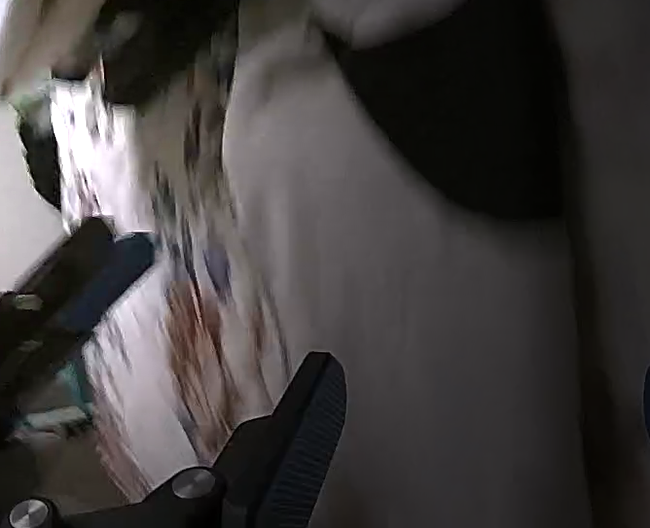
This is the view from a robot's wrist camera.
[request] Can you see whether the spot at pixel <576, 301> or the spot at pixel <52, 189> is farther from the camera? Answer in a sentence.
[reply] Of the spot at pixel <576, 301> and the spot at pixel <52, 189>, the more distant from the viewpoint is the spot at pixel <52, 189>.
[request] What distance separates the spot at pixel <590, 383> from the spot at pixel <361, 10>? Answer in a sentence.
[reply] Between the spot at pixel <590, 383> and the spot at pixel <361, 10>, the distance is 169 millimeters.
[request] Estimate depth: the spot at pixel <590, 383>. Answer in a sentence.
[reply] The spot at pixel <590, 383> appears at a camera distance of 166 millimeters.
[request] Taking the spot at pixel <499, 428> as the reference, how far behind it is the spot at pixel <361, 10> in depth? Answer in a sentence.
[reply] The camera's distance to the spot at pixel <361, 10> is greater than its distance to the spot at pixel <499, 428> by 52 millimeters.
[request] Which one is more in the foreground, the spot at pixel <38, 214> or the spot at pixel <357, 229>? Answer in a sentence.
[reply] Between the spot at pixel <38, 214> and the spot at pixel <357, 229>, the one more in the foreground is the spot at pixel <357, 229>.
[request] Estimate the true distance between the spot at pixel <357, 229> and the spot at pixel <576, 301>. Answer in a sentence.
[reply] Between the spot at pixel <357, 229> and the spot at pixel <576, 301>, the distance is 95 millimeters.
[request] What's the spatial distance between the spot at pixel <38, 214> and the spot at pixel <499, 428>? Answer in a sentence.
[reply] Going straight from the spot at pixel <38, 214> to the spot at pixel <499, 428> covers 2155 millimeters.
